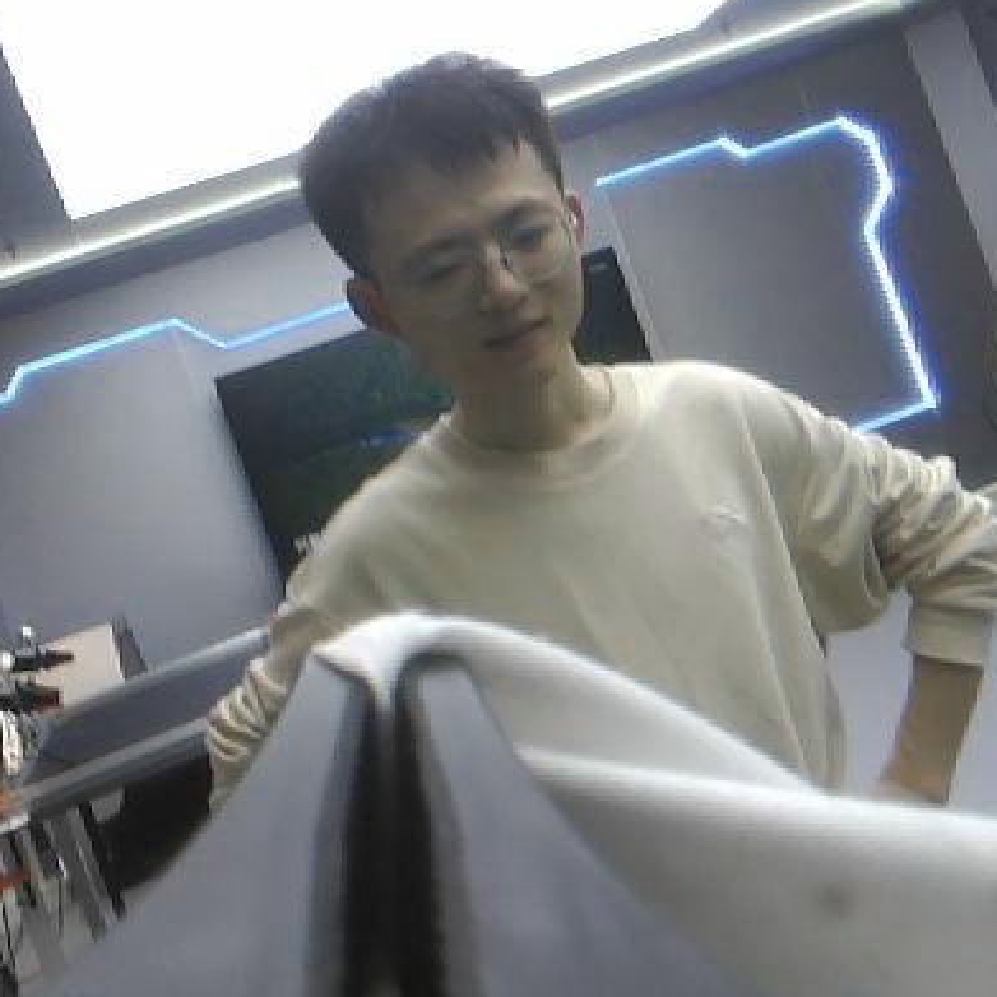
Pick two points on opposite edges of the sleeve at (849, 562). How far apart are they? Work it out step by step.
True size ≈ 16.4 cm
Edge pixels: (823, 630), (896, 448)
Size in pixels = sqrt((896 - 823)^2 + (630 - 448)^2) = 196 px
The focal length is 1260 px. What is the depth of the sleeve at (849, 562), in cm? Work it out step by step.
Distance from the camera = focal length * true size / size in pixels = 1260 * 16.4 / 196 = 105.4 cm
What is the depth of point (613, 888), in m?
0.078
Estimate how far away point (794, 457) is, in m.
1.023
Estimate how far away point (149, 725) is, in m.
2.718
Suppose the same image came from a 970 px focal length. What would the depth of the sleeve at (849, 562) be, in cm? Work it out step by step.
Distance from the camera = focal length * true size / size in pixels = 970 * 16.4 / 196 = 81.2 cm
